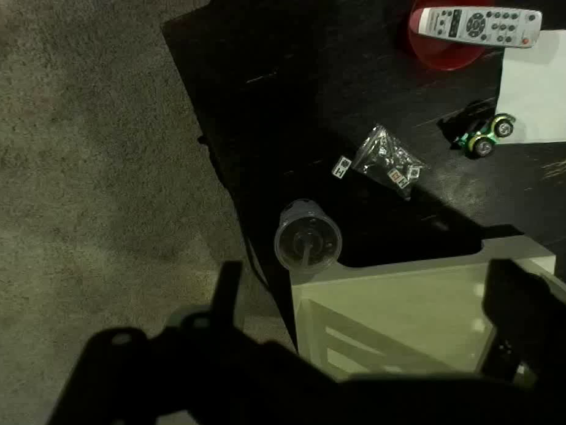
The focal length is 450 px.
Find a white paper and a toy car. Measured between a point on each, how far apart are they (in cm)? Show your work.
White paper: at (555, 72), depth ≈ 69.2 cm
Toy car: at (490, 129), depth ≈ 66.5 cm
Gap in the image plane ≈ 14.7 cm
Depth gap = 69.2 - 66.5 = 2.7 cm
Total distance = sqrt(gap in the image plane^2 + depth gap^2) = sqrt(14.7^2 + 2.7^2) = 14.9 cm
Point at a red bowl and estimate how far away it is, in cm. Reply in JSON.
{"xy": [446, 56], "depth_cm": 65.7}
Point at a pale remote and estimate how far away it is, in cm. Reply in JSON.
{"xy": [476, 25], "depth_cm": 60.9}
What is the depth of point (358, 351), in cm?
75.5
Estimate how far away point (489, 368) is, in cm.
76.1
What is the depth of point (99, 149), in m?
1.126
